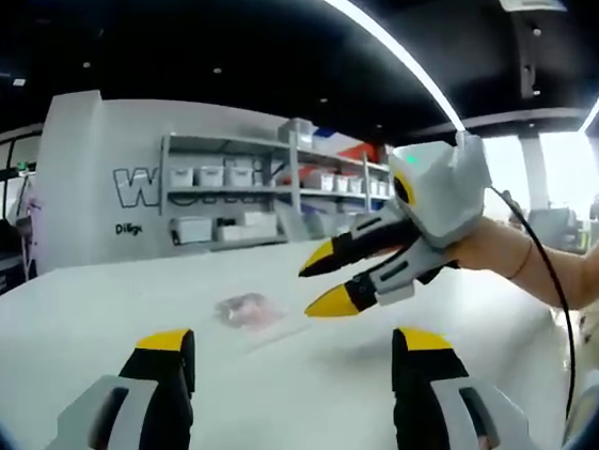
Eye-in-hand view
Going straight from the surface at (409, 260) to the surface at (373, 156) covers 502.9 centimeters.
Relative to the camera, the surface at (467, 222) sits at a depth of 13.9 centimeters.
The picture puts the surface at (208, 115) at a depth of 284.4 centimeters.
Depth comparison of the surface at (360, 373) and the surface at (248, 289): the farther is the surface at (248, 289).
Seen from the camera, of the surface at (255, 235) and the surface at (409, 260) the further one is the surface at (255, 235).
The estimated distance from the surface at (248, 289) to the surface at (467, 222) is 42.9 centimeters.
The estimated depth of the surface at (373, 156) from the camera is 471.0 centimeters.
